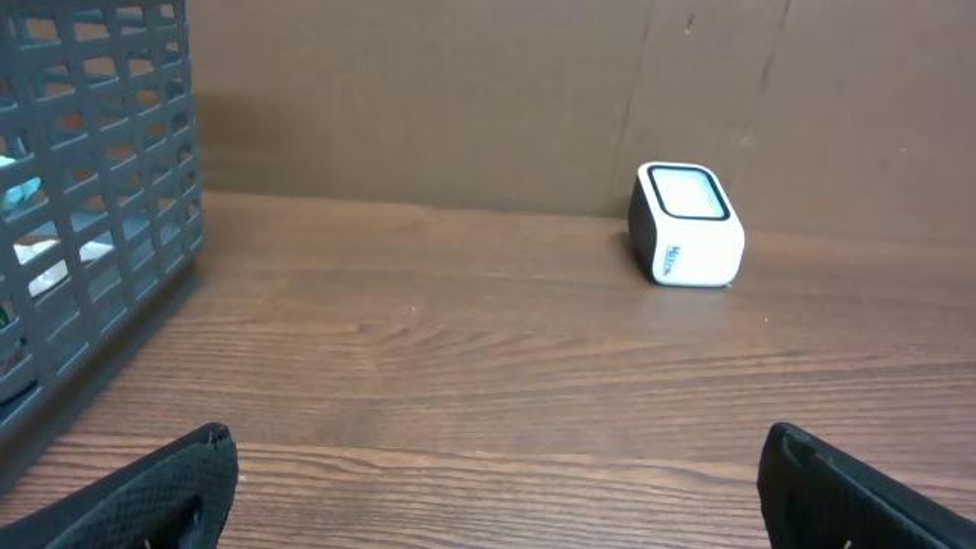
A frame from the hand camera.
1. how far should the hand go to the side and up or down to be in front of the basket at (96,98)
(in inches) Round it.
left: 8; up: 2
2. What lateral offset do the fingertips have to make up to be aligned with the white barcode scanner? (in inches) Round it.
right: 7
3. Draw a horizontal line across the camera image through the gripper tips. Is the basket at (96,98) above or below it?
above
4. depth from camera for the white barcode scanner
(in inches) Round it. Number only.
18
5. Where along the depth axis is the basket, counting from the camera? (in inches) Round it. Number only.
10
